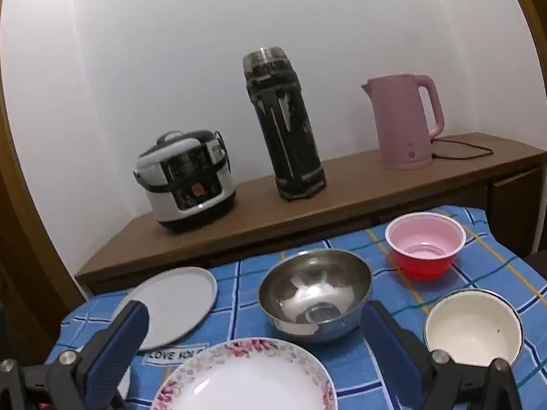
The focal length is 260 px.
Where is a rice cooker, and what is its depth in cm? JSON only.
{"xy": [182, 173], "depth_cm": 51.3}
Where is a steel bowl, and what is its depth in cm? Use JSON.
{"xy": [313, 295], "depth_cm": 30.8}
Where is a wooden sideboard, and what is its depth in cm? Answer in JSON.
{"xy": [366, 194], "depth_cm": 44.5}
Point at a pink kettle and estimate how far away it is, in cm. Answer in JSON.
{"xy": [403, 134], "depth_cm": 47.9}
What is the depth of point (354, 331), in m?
0.256
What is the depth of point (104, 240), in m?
0.695
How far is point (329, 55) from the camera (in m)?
0.646
